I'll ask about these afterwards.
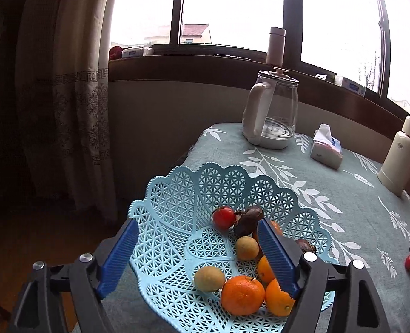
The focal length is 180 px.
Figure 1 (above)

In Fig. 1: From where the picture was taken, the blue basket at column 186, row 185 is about 22 centimeters away.
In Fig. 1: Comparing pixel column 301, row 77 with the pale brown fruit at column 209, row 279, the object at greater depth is pixel column 301, row 77.
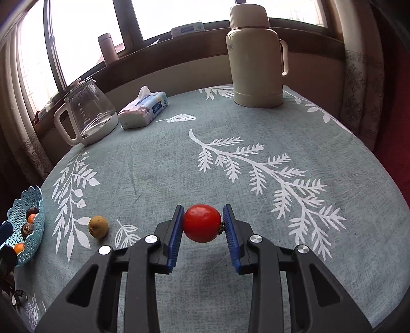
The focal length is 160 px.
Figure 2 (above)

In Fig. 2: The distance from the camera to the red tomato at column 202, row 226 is 10 centimeters.
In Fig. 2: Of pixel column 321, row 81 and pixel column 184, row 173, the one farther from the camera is pixel column 321, row 81.
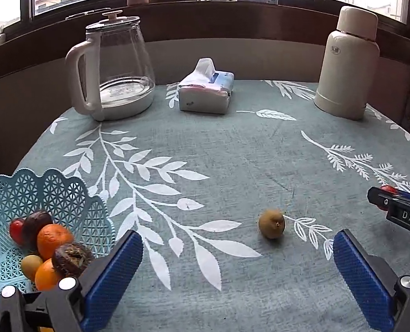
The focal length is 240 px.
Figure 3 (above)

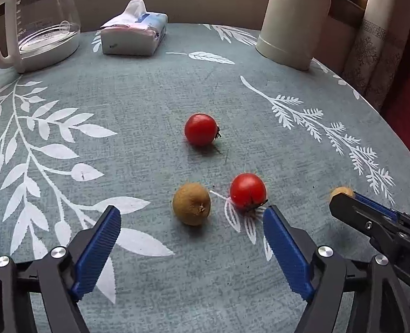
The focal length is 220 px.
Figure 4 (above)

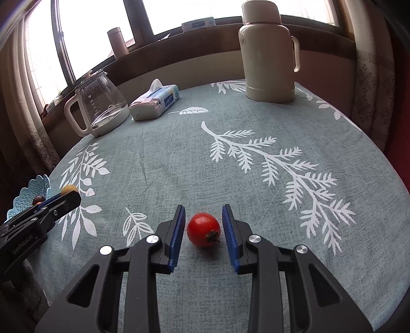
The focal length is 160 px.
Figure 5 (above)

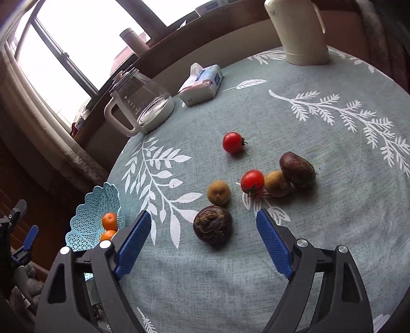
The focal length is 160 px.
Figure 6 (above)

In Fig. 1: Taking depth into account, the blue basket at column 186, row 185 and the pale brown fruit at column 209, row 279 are 11 centimeters apart.
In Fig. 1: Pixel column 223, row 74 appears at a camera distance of 64 centimeters.
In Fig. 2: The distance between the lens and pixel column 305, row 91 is 54 centimeters.
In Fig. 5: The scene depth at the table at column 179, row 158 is 22 centimeters.
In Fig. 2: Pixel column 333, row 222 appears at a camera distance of 11 centimeters.
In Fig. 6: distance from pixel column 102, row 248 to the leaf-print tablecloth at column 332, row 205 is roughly 18 centimeters
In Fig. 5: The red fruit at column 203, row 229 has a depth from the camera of 11 centimeters.
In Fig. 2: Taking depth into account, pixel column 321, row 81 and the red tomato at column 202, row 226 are 82 centimeters apart.
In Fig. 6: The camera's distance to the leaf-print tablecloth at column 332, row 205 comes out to 11 centimeters.
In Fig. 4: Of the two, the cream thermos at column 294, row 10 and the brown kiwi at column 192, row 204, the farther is the cream thermos.
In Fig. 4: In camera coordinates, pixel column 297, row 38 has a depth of 33 centimeters.
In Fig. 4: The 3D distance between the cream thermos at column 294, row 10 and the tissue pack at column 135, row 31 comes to 28 centimeters.
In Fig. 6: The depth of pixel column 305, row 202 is 13 centimeters.
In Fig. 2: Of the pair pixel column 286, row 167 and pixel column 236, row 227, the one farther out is pixel column 286, row 167.
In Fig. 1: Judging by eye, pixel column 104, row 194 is 90 centimeters from the camera.
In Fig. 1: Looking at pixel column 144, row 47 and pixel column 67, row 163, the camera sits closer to pixel column 144, row 47.
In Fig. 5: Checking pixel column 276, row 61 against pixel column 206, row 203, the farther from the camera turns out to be pixel column 276, row 61.
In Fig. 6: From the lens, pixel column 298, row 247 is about 6 centimeters away.
